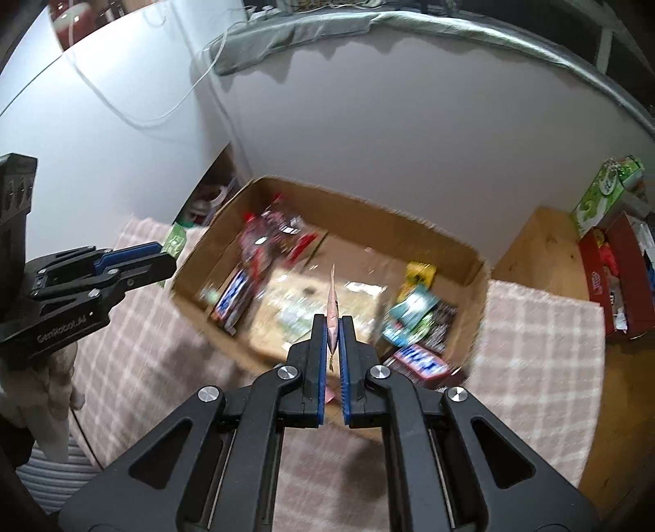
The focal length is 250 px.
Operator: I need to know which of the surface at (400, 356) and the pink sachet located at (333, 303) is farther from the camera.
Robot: The surface at (400, 356).
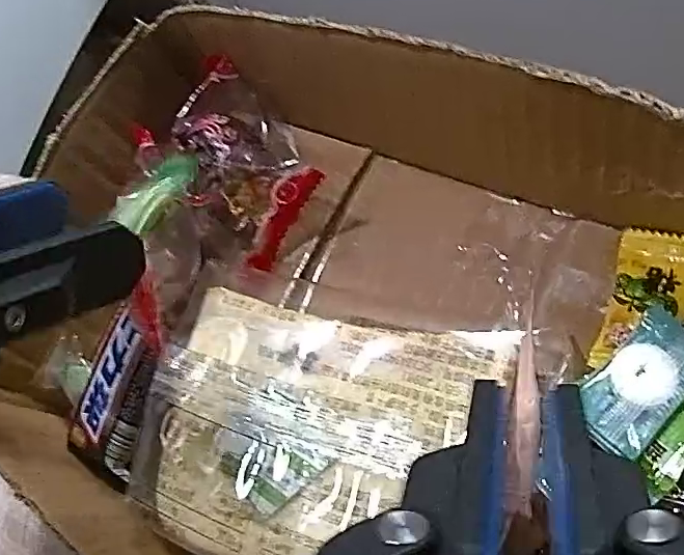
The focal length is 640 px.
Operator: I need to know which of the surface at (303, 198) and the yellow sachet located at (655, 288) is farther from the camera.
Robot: The surface at (303, 198).
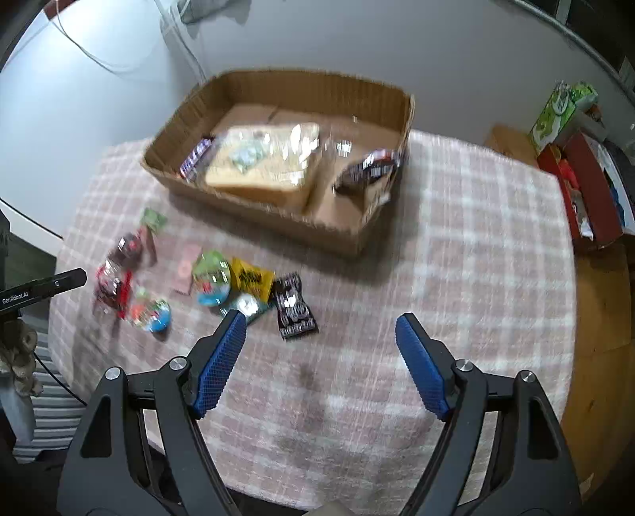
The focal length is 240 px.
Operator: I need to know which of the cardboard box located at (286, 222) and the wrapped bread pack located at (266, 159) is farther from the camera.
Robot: The wrapped bread pack.
